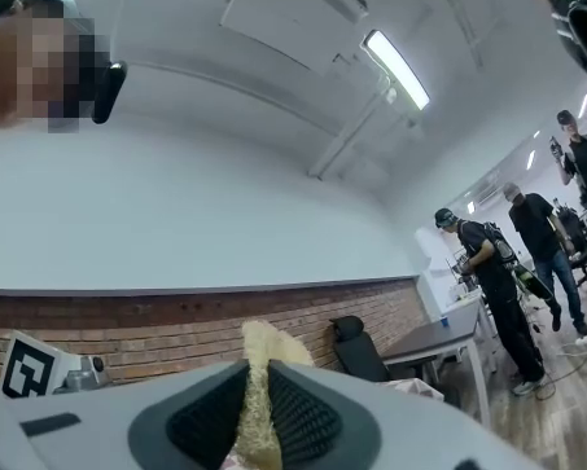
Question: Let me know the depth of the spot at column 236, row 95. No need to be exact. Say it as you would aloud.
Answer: one hundred sixty-eight centimetres

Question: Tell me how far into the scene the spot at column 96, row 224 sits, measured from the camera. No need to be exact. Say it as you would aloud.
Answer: sixty-nine centimetres

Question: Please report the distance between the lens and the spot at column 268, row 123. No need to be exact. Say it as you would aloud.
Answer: two hundred six centimetres

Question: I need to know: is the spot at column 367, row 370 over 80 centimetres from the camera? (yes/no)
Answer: yes

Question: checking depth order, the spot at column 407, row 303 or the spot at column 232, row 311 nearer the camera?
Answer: the spot at column 232, row 311

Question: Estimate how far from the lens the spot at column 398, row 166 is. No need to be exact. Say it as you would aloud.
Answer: three hundred thirty-two centimetres

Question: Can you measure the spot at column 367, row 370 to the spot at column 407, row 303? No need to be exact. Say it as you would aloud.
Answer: one hundred sixty-six centimetres

